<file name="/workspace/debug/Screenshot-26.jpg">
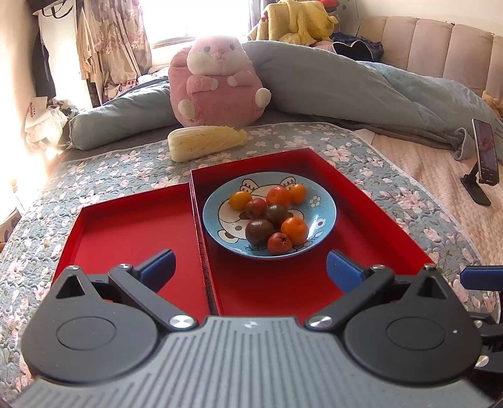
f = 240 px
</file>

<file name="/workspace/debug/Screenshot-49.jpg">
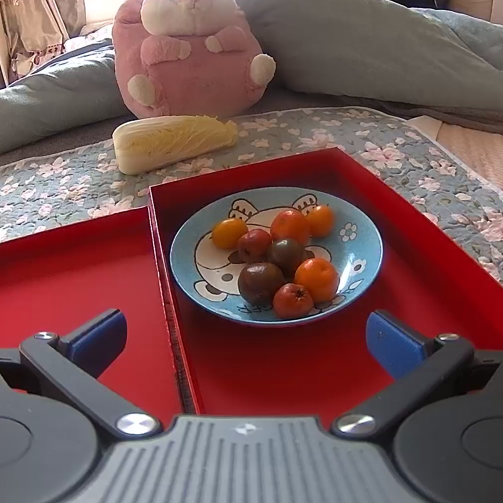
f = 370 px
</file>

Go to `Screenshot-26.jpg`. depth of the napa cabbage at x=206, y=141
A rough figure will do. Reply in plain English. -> The depth is 55 centimeters.
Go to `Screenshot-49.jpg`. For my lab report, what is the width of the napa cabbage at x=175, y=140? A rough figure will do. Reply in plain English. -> Around 7 centimeters across.
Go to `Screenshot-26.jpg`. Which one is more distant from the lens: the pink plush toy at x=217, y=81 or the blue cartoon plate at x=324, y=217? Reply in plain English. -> The pink plush toy.
